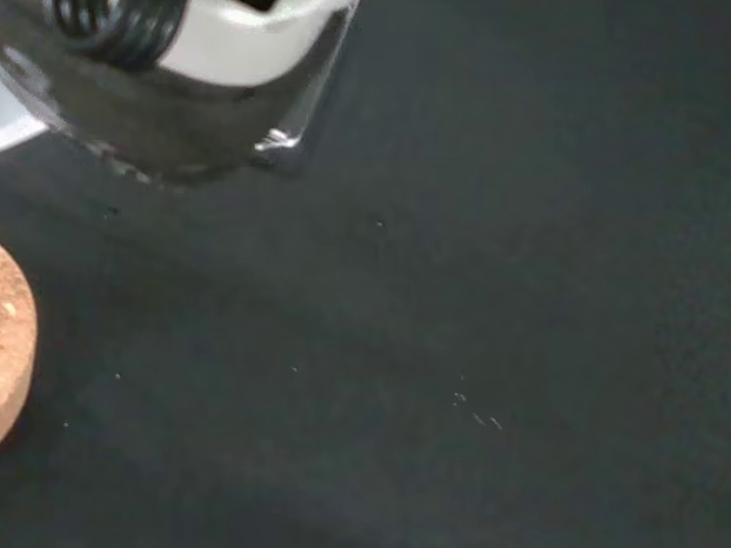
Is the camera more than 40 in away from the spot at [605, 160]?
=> No.
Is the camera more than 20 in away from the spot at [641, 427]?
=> No.
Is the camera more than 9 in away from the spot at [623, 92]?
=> Yes.
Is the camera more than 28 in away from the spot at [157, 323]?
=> No.
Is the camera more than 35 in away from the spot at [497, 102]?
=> No.
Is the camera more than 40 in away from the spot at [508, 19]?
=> No.
